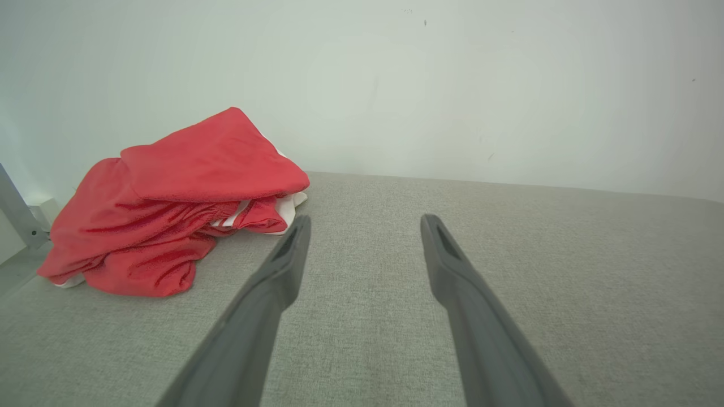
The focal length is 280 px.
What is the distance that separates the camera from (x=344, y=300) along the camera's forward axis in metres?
0.237

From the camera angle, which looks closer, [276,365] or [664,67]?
[276,365]

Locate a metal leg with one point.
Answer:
(17,212)

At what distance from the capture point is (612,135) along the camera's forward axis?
582mm

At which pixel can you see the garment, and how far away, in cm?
(181,198), 22.8 cm

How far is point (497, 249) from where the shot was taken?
298 mm

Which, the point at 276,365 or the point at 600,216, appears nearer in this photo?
the point at 276,365

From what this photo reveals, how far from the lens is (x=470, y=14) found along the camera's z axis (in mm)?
491

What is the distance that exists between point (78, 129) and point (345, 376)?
0.871m

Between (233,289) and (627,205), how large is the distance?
56.7 centimetres

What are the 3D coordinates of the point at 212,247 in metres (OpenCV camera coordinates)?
(-0.158, 0.032, 0.284)

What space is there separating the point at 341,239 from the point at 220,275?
0.406 ft

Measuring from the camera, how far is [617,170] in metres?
0.619

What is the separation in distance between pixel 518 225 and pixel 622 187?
0.529 m

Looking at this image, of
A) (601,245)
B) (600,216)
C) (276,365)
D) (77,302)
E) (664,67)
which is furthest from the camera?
(664,67)

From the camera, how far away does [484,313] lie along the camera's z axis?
6.9cm

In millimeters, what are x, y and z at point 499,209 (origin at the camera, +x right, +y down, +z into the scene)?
(186, -11, 375)

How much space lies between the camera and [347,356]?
199mm

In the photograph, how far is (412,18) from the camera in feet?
1.635
